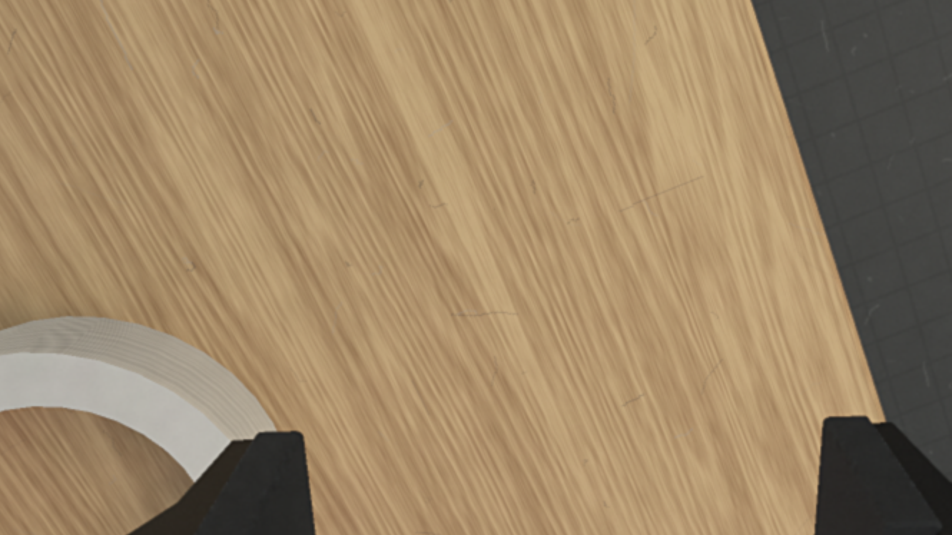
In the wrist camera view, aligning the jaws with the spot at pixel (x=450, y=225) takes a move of 2.9 centimetres left and 1.2 centimetres up.
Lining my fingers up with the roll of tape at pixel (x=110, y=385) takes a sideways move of 10.9 centimetres left.
